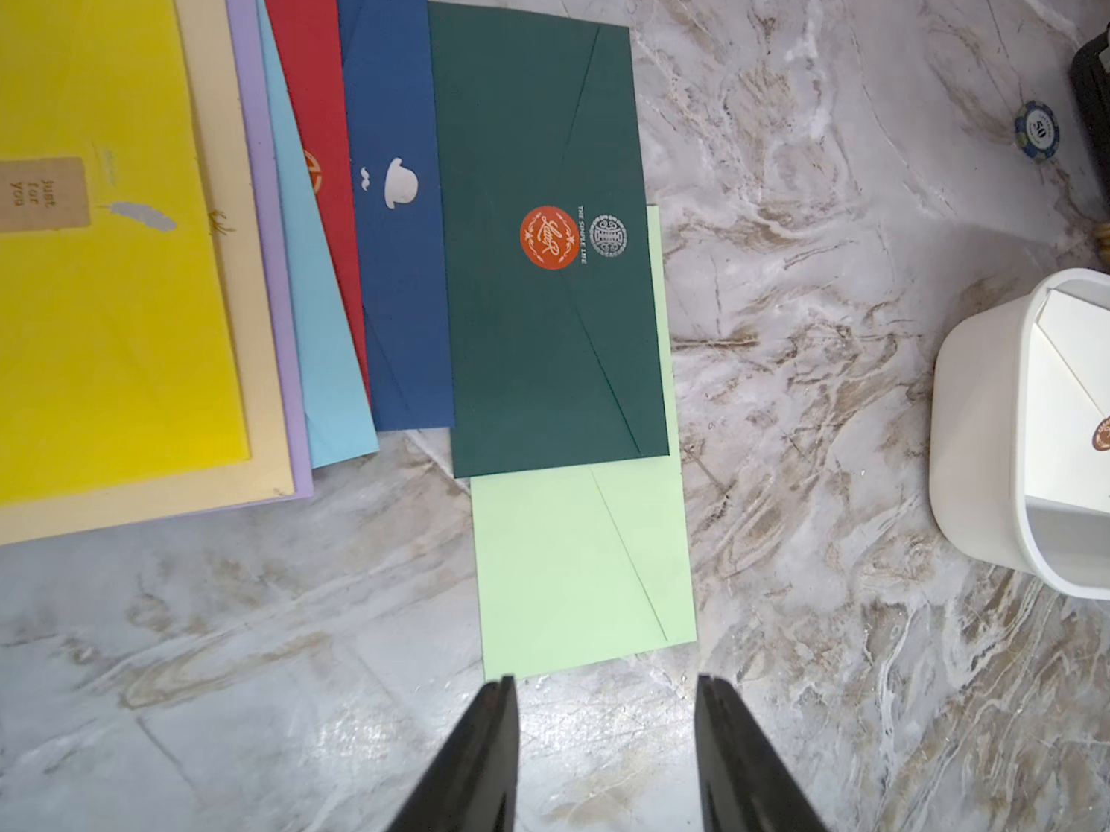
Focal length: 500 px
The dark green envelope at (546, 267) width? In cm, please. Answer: Approx. 10.5 cm.
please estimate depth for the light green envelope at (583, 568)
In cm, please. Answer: Approx. 25.3 cm.
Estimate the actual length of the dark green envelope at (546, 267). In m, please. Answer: Approx. 0.220 m.
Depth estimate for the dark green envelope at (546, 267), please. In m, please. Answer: Approx. 0.255 m.
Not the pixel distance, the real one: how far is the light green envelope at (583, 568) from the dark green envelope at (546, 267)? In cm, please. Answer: Approx. 14.4 cm.
